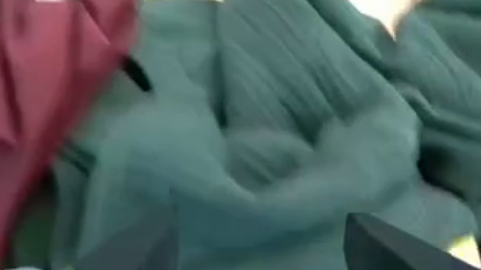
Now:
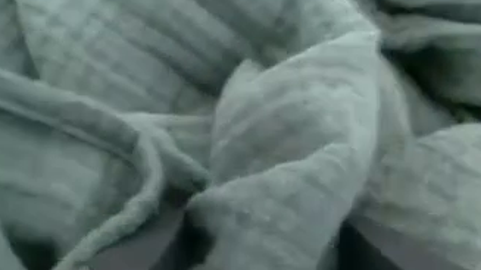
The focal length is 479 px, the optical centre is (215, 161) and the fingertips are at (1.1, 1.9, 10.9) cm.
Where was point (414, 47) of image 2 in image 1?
[428, 146]
